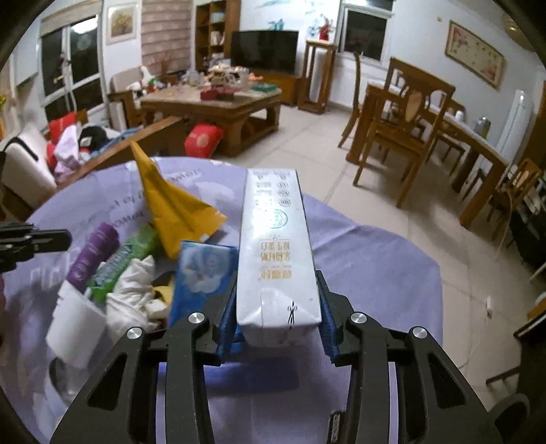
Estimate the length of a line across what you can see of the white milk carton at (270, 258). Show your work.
Physical span ~ 4.2 cm
Edges: (239, 258), (312, 258)
Apparent span = 312 - 239 = 73 px
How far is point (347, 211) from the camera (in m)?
1.318
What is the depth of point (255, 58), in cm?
249.0
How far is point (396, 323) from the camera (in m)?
0.152
